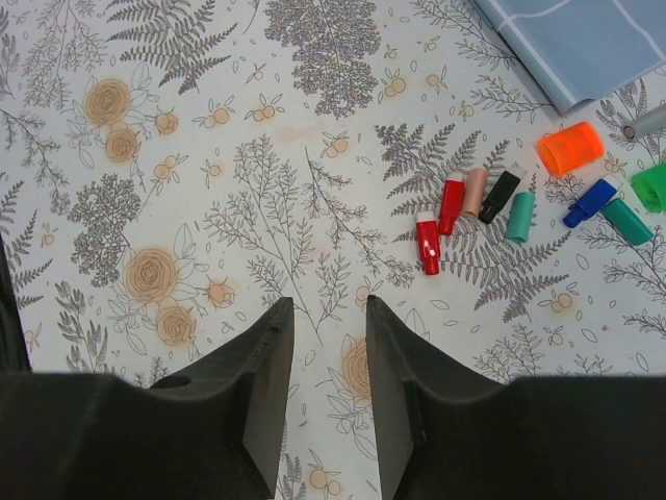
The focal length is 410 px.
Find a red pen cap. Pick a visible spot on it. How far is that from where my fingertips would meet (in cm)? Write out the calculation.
Where the fingertips would meet: at (329, 307), depth ≈ 14.9 cm
Red pen cap: at (454, 186), depth ≈ 25.9 cm
Forward = object depth - fingertip depth = 25.9 - 14.9 = 11.0 cm
Right of the fingertips ≈ 7.8 cm
Down from the fingertips ≈ -6.2 cm
Distance = √(forward² + right² + down²) = √(11.0² + 7.8² + (-6.2)²) = 14.8 cm
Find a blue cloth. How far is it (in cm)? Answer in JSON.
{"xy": [581, 47], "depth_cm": 27.2}
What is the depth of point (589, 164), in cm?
26.2
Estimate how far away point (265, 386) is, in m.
0.087
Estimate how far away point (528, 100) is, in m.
0.274
